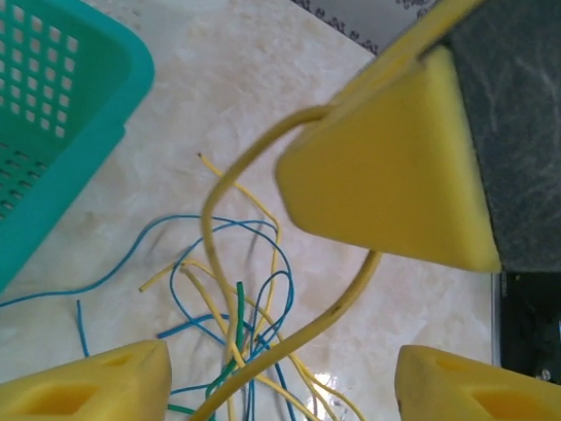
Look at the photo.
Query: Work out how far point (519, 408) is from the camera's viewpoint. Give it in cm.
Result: Approximately 7.1 centimetres.
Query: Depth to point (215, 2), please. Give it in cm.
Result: Around 27.4 centimetres.
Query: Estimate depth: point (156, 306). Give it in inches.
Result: Estimated at 10.6 inches.
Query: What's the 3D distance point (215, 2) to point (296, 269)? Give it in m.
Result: 0.203 metres or so.
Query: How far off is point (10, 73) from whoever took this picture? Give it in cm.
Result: The camera is 25.1 centimetres from point (10, 73).
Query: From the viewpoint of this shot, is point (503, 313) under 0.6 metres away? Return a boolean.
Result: True
